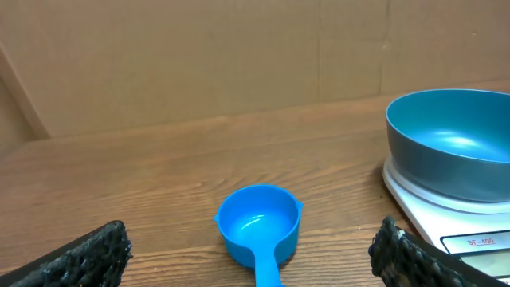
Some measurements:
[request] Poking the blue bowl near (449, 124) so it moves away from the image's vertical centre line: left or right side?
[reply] left
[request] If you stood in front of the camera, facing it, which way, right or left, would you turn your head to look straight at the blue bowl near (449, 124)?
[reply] left
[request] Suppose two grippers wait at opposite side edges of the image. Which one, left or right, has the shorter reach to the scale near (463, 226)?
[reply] right
